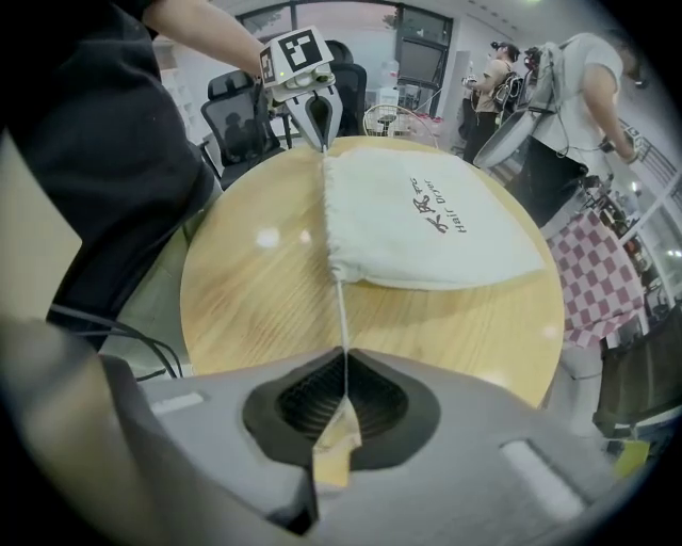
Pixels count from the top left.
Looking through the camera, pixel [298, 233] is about 183 millimeters away.
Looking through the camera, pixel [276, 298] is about 143 millimeters away.
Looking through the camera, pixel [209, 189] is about 207 millimeters away.
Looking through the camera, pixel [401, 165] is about 237 millimeters away.
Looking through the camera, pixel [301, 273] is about 156 millimeters away.
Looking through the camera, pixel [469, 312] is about 127 millimeters away.
